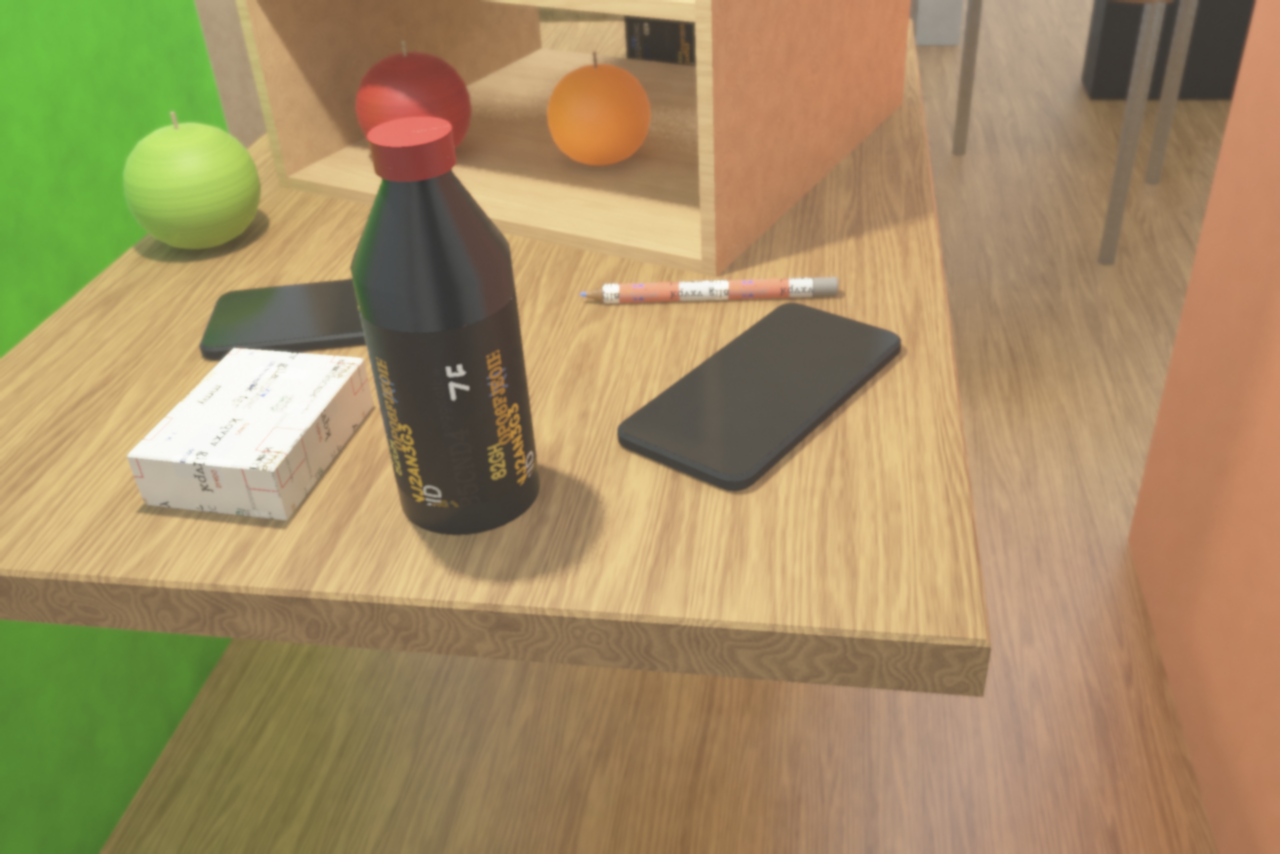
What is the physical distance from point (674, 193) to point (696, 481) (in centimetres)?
29.6

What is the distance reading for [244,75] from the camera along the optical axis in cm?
213.6

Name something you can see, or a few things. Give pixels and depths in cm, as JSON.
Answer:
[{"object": "pen", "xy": [715, 290], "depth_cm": 63.4}, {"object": "phone", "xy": [759, 395], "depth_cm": 54.4}]

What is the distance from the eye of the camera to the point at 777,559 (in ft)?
1.508

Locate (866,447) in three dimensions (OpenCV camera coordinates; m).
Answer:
(0.102, 0.009, 0.519)

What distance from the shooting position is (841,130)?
0.785 metres

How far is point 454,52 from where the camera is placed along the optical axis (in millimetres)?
925

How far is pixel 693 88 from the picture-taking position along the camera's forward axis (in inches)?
35.99

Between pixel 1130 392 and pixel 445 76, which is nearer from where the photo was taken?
pixel 445 76

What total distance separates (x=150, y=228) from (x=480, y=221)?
36.4 cm

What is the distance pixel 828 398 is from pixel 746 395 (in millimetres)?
38

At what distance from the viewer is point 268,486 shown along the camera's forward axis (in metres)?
0.487

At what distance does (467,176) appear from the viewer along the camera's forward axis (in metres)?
0.786

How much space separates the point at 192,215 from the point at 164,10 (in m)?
0.561

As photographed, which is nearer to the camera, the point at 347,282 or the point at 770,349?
the point at 770,349

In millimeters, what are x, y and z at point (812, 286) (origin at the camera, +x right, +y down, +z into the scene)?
(94, -77, 631)

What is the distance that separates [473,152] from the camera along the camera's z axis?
823 millimetres

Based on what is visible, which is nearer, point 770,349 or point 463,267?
point 463,267
